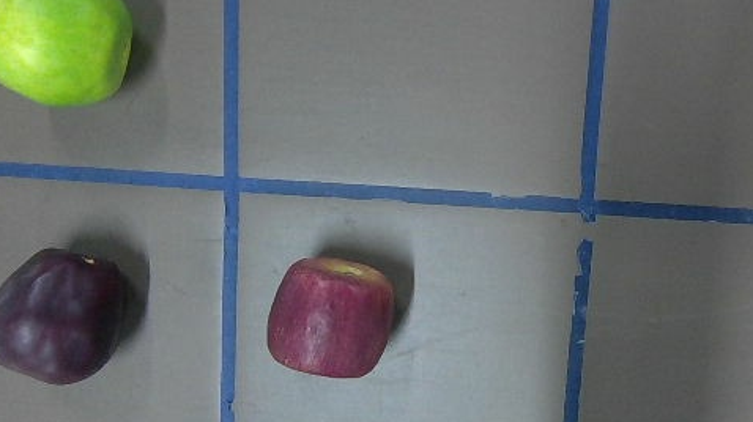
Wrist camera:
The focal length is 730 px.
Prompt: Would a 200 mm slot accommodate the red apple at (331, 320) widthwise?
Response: Yes.

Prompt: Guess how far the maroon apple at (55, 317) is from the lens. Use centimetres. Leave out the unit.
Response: 45.3

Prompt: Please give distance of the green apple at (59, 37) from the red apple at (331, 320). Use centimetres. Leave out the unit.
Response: 22.6

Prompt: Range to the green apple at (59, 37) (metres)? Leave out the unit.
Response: 0.419

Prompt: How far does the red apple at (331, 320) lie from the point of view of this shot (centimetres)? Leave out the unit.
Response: 43.1

